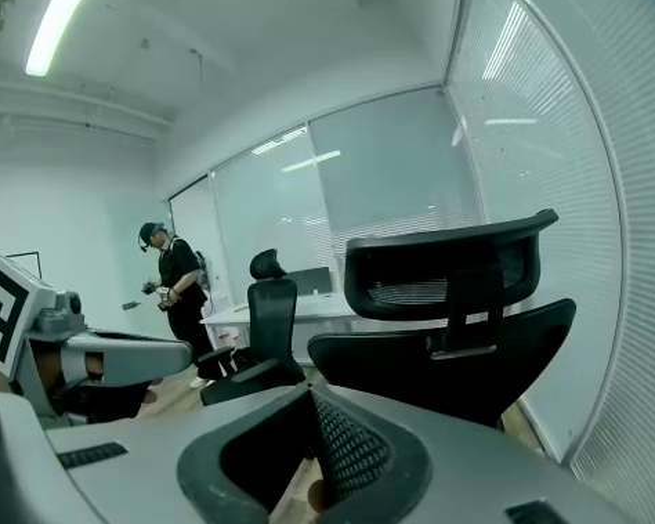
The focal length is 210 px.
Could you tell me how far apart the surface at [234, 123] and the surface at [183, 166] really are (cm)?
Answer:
97.7 cm
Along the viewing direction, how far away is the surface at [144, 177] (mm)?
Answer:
2377 mm
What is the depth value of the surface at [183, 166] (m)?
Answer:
2.362 m
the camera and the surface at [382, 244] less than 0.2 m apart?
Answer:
nope
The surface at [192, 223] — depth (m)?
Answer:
2.420 m
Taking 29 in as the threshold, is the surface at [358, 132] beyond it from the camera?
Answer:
yep
